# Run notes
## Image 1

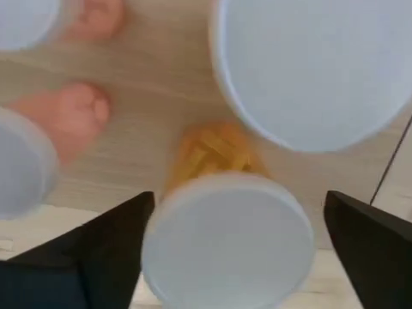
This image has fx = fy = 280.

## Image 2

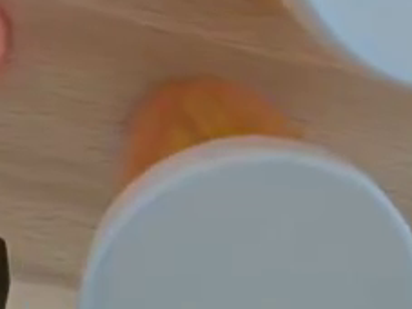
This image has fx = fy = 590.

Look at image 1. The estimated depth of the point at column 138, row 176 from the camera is 190 millimetres.
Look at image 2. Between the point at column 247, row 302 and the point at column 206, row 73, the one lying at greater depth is the point at column 206, row 73.
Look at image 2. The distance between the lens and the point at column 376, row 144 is 214 millimetres.
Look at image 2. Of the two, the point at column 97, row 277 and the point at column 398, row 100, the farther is the point at column 398, row 100.
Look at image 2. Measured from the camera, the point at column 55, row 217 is 203 millimetres away.
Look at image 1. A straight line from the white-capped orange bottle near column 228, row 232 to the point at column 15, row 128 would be 56 millimetres long.
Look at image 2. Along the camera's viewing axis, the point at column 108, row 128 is 197 millimetres out.
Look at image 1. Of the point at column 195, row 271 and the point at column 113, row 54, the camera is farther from the point at column 113, row 54.
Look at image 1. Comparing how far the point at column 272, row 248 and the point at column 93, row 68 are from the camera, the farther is the point at column 93, row 68.
